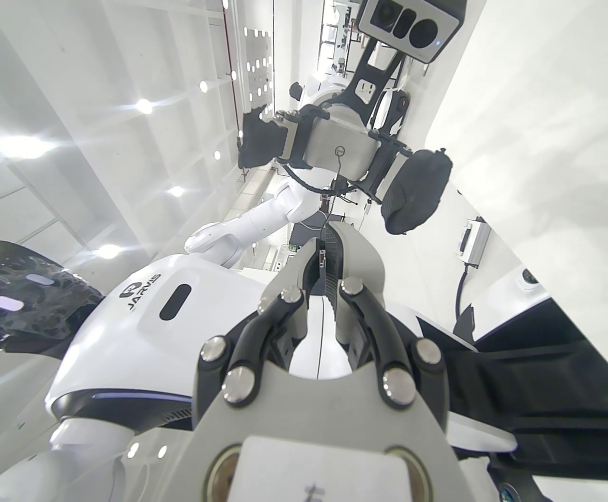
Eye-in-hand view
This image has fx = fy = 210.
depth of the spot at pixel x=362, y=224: 4.05 m
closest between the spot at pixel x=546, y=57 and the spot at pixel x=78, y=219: The spot at pixel x=546, y=57
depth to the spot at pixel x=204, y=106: 5.28 m
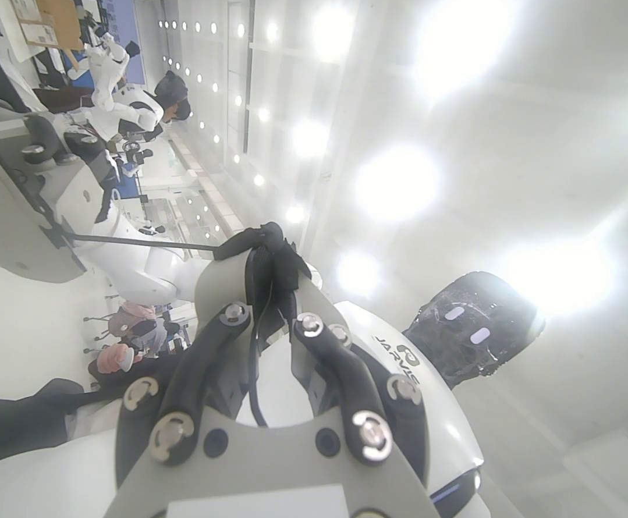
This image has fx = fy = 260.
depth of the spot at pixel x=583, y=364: 3.43 m
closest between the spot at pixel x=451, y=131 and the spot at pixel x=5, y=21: The spot at pixel x=5, y=21
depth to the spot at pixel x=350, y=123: 4.33 m
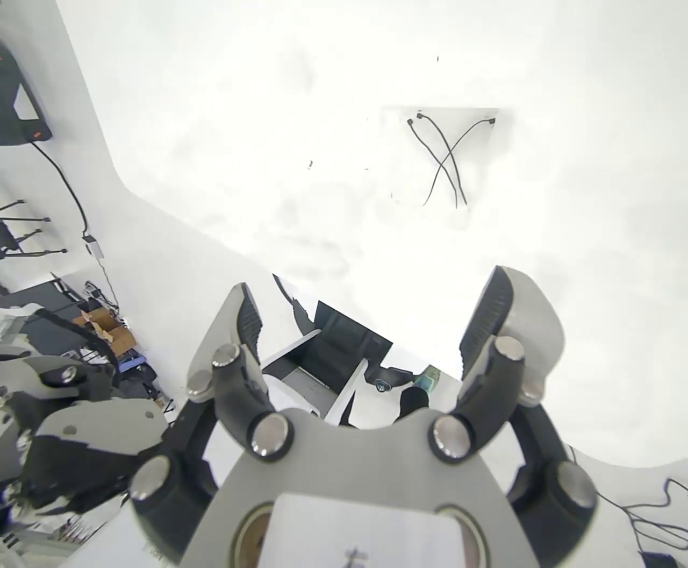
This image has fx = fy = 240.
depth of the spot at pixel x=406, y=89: 0.22 m
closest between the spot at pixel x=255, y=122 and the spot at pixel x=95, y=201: The spot at pixel x=255, y=122
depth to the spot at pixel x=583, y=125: 0.18 m
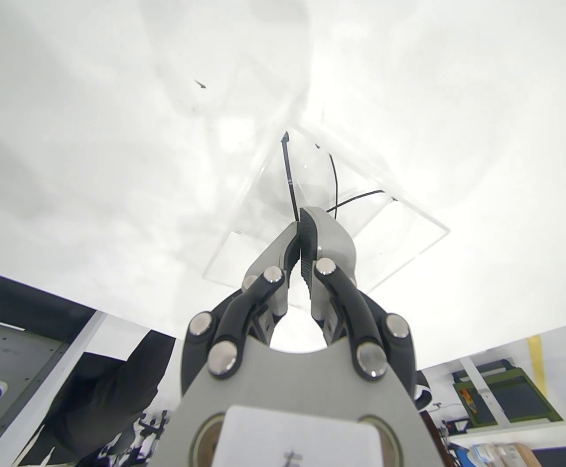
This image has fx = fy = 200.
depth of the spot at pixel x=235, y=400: 0.05 m
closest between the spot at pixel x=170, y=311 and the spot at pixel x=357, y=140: The spot at pixel x=357, y=140
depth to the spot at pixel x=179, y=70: 0.09 m
